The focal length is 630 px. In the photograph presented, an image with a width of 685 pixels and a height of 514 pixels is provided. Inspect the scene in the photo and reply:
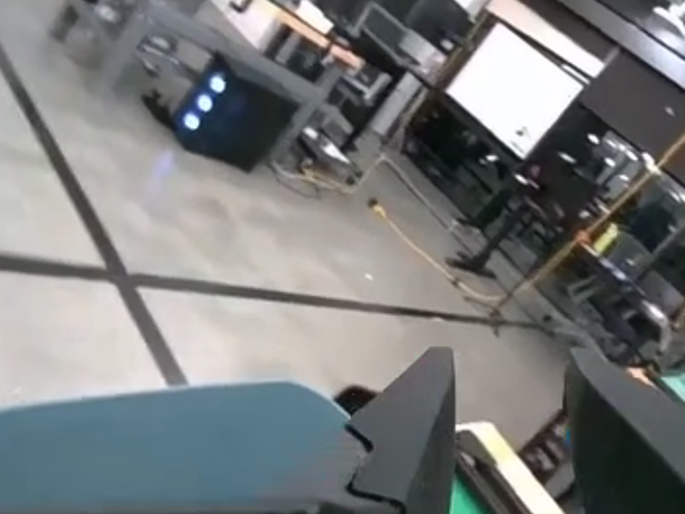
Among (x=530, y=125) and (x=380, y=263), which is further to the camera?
(x=530, y=125)

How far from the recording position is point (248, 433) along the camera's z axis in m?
0.475

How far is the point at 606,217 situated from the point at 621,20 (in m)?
1.855

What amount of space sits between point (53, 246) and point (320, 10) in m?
2.283

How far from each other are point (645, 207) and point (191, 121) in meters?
3.239

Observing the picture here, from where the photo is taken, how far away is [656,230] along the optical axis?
4387mm

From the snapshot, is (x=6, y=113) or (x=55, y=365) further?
(x=6, y=113)

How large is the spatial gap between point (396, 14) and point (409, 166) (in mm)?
2201

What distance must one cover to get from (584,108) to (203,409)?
200.47 inches

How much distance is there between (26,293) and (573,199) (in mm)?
3269

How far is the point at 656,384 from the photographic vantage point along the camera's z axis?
182.8 centimetres

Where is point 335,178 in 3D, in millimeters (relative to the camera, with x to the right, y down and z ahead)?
(-25, -531, 4344)

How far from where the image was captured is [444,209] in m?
5.620

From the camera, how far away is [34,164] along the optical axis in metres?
2.375

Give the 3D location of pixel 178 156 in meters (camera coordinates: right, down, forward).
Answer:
(-0.756, -0.474, 3.169)

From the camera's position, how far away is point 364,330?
113.92 inches

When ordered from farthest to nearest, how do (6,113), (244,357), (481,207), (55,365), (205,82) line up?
(481,207), (205,82), (6,113), (244,357), (55,365)

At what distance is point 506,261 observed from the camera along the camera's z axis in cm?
533.5

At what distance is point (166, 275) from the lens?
2.306 meters

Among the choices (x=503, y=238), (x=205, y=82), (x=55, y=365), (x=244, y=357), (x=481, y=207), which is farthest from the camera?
(x=481, y=207)

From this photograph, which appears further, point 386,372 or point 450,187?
point 450,187

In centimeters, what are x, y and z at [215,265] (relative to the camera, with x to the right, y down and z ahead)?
(-47.3, 3.5, 254.6)

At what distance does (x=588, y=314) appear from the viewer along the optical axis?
474.6 centimetres
